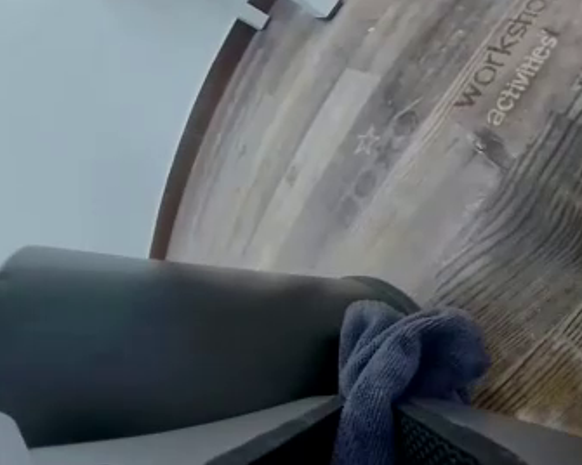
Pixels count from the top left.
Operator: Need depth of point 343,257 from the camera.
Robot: 28.4 cm
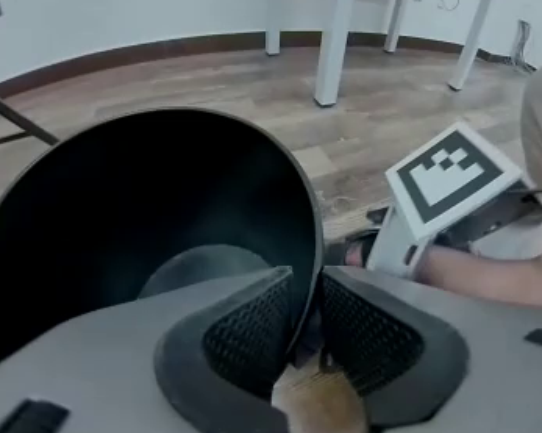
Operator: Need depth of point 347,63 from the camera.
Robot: 87.7 cm
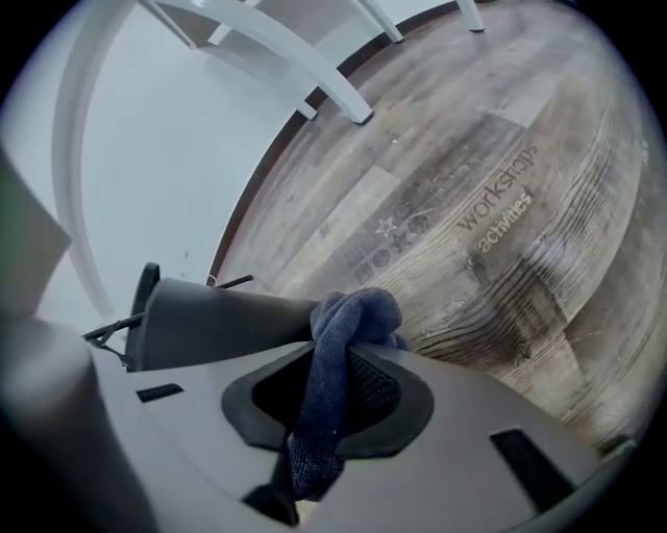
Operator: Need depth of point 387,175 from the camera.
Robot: 26.8 cm
